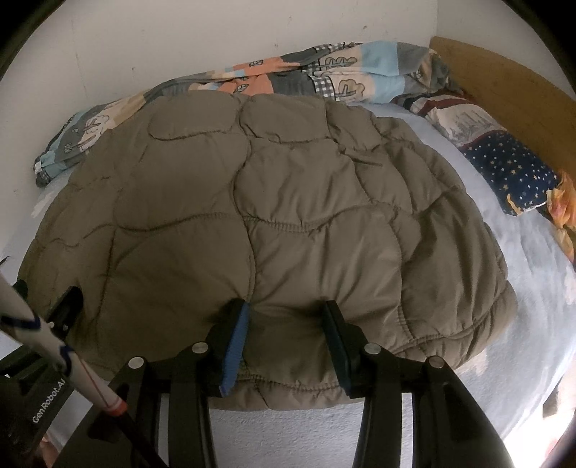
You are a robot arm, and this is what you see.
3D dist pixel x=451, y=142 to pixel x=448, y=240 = 22.3 in
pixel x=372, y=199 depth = 5.7 in
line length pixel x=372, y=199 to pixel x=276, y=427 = 7.2 in
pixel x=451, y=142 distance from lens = 17.2 in
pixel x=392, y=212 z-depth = 5.5 in
